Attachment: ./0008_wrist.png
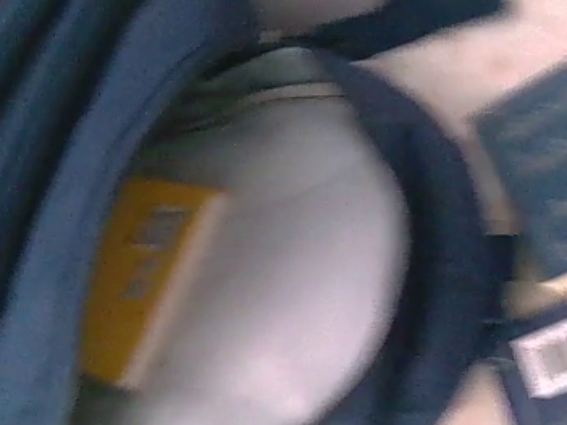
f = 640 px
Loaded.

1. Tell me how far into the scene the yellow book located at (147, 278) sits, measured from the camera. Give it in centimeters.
Somewhere near 40.2 cm.
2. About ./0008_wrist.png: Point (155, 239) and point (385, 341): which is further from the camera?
Farther: point (155, 239)
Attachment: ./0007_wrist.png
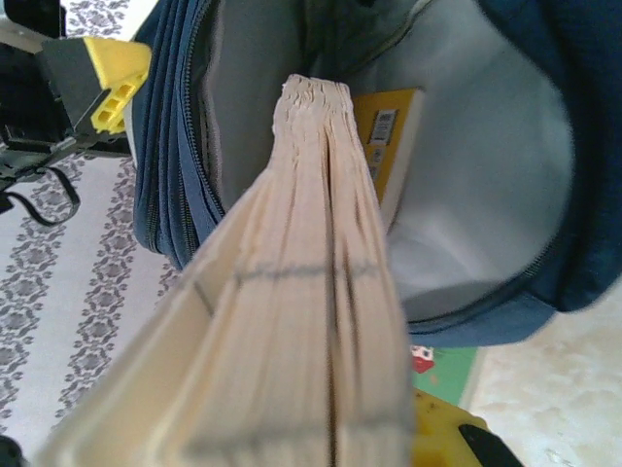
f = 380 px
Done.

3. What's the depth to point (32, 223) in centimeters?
It's 72.1 cm away.
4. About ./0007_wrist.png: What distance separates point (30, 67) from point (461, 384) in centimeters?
Close to 38.2 cm.
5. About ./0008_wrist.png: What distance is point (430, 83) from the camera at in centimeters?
About 42.4 cm from the camera.
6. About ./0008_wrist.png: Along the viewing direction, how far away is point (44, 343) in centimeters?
23.9 cm or so.
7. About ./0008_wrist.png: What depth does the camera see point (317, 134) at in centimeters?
38.4 cm or so.
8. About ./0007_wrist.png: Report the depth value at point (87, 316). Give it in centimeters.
It's 73.8 cm away.
